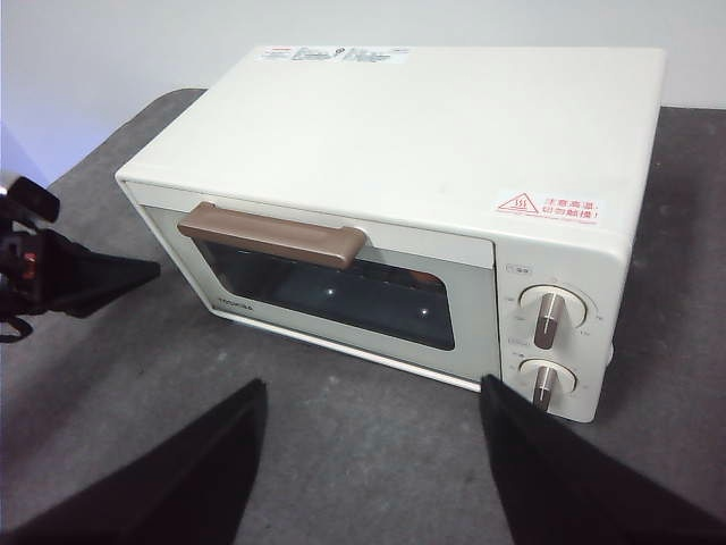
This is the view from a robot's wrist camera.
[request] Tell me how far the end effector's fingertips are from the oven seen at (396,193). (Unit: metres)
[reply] 0.199
